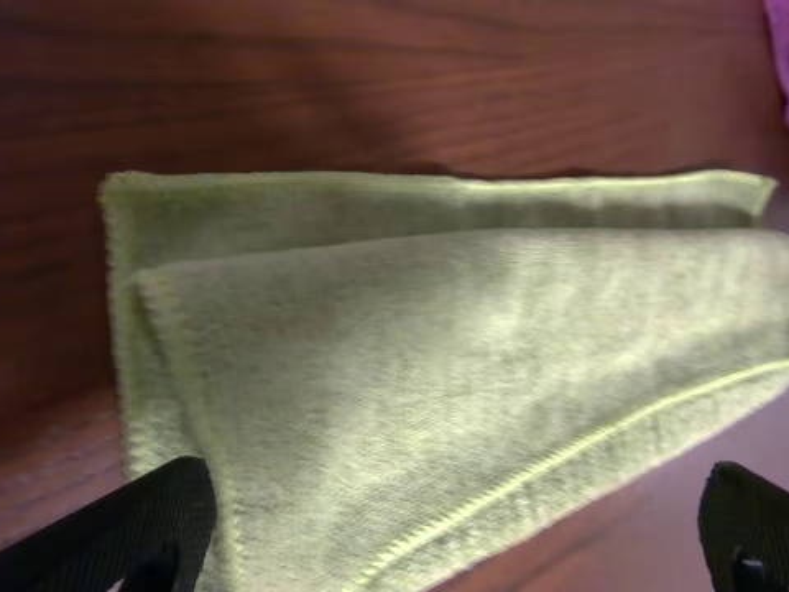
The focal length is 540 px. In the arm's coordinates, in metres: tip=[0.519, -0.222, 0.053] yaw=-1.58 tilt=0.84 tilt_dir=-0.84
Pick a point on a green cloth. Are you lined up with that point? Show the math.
Green cloth: pixel (431, 351)
Spot straight below the gripper: (331, 445)
Error right in the picture ≈ 0.029 m
Error up in the picture ≈ 0.023 m
Picture right, in the arm's axes = (cos(yaw), sin(yaw)) = (cos(-1.58), sin(-1.58)) = (-0.009, -1.000)
Picture up, in the arm's axes = (-sin(yaw), cos(yaw)) = (1.000, -0.009)
Move = error right × picture right + error up × picture up = 0.029 × (-0.009, -1.000) + 0.023 × (1.000, -0.009) = (0.023, -0.029) m
Target = tip + move = (0.519, -0.222) + (0.023, -0.029) = (0.542, -0.251) m
Distance to move = √(0.023² + (-0.029)²) = 0.037 m
Lined up (within 0.02 m)? 0.037 ≥ 0.02, so no
